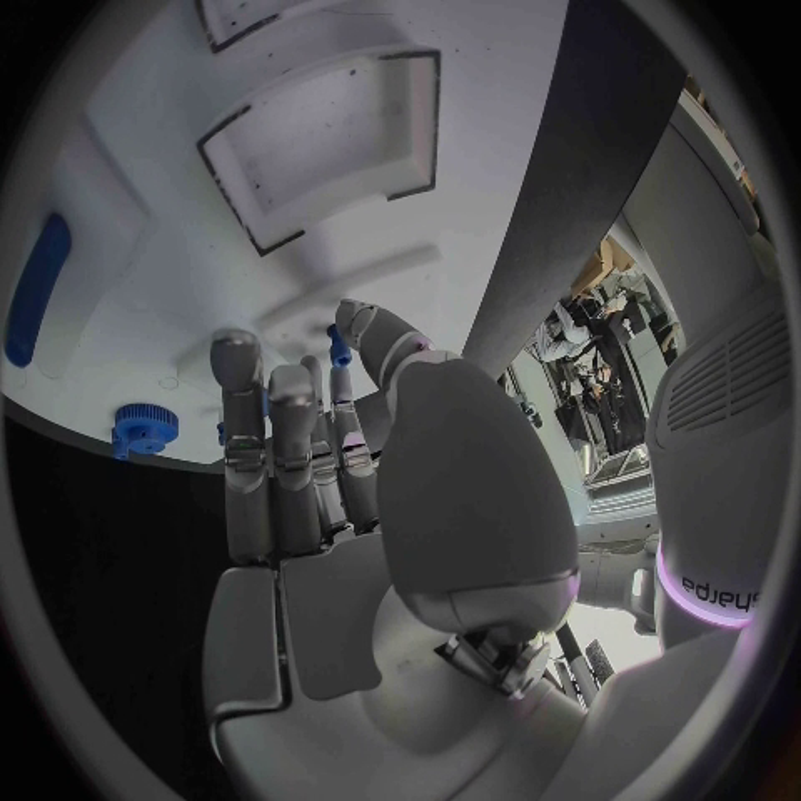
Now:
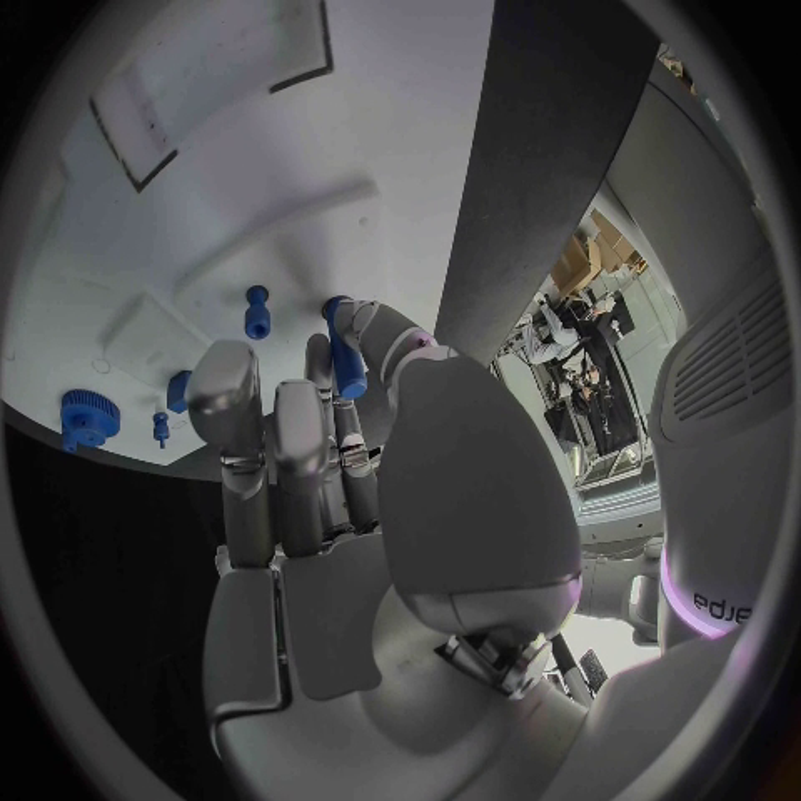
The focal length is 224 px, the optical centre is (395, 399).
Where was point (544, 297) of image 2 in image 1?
[556, 295]
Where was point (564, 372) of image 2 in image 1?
[575, 370]
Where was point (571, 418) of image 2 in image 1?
[582, 416]
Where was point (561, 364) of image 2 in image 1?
[572, 362]
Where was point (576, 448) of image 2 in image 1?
[586, 446]
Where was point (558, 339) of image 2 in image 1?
[569, 337]
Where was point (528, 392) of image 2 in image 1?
[539, 391]
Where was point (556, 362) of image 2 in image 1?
[567, 360]
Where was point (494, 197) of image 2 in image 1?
[524, 246]
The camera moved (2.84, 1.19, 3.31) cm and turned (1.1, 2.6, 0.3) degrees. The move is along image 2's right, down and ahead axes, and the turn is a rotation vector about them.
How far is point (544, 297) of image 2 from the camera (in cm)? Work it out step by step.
Same point in image 1: (556, 295)
Lens distortion: too large to triangulate
Depth ≈ 195.0 cm
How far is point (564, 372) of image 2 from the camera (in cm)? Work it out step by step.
Same point in image 1: (575, 370)
Lens distortion: too large to triangulate
Depth ≈ 222.5 cm
